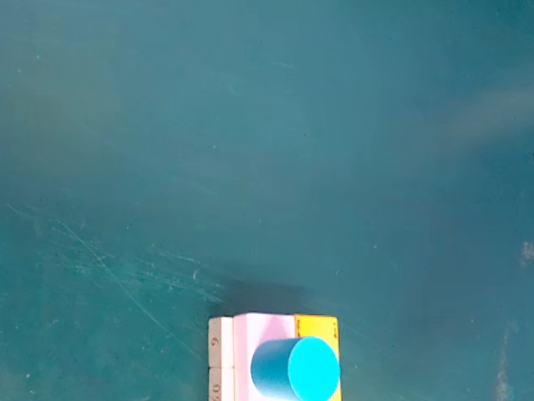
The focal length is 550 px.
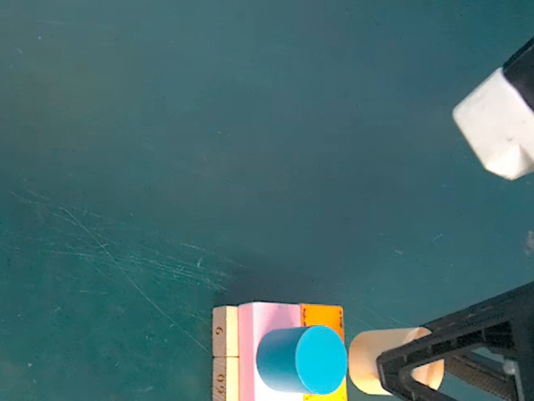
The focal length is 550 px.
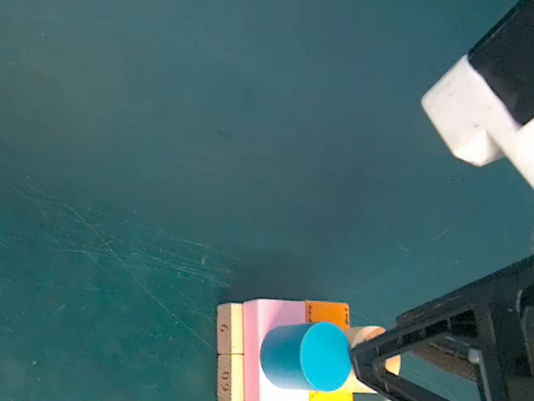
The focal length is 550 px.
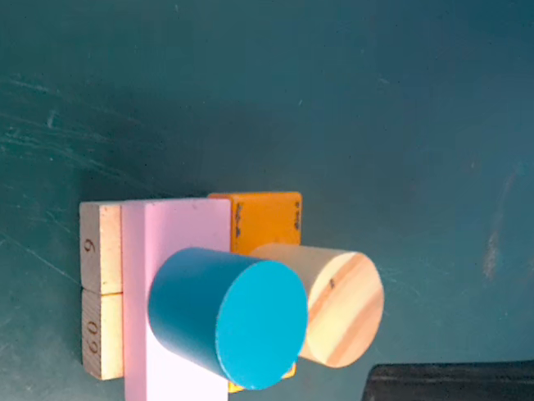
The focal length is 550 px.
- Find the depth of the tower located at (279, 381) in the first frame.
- ~26.3 cm
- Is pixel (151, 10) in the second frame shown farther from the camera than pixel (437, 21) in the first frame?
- no
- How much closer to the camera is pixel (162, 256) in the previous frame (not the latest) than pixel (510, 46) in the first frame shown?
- 23.1 cm
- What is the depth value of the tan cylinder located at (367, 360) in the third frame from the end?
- ~27.6 cm
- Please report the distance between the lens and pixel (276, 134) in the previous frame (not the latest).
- ~34.8 cm
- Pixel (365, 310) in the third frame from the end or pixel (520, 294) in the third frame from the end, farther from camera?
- pixel (365, 310) in the third frame from the end
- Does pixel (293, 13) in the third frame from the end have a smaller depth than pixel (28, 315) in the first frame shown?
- no
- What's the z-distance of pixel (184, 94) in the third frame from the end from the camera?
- ~31.9 cm
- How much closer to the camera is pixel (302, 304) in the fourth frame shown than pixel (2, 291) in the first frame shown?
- 9.4 cm
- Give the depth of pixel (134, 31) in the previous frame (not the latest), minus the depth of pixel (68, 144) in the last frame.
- 14.5 cm
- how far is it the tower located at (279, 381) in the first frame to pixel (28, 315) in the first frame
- ~12.4 cm
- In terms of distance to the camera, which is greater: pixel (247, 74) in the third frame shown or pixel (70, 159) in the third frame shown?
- pixel (247, 74) in the third frame shown
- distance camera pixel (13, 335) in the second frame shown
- ~23.3 cm
